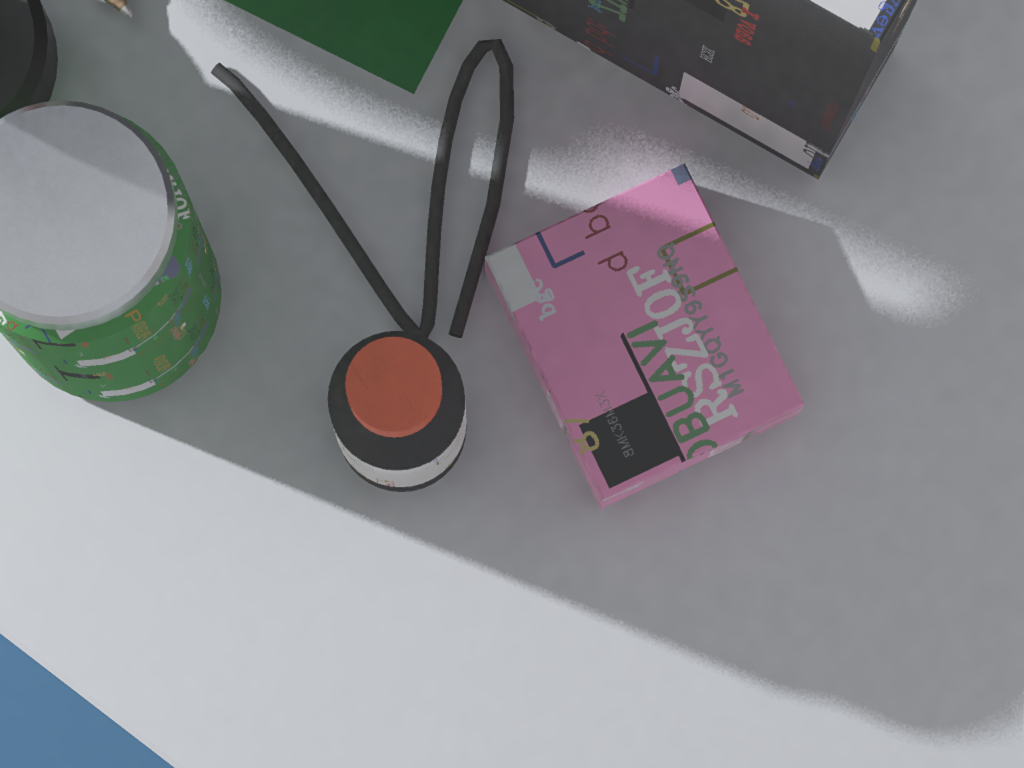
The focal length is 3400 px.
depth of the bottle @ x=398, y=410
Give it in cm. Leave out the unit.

106.1

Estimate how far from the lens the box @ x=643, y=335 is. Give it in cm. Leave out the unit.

113.8

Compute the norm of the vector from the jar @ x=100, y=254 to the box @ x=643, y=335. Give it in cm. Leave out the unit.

20.7

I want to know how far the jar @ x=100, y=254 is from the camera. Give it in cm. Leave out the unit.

101.8

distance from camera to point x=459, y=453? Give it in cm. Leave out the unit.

115.3

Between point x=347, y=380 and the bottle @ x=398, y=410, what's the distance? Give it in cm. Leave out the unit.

1.9

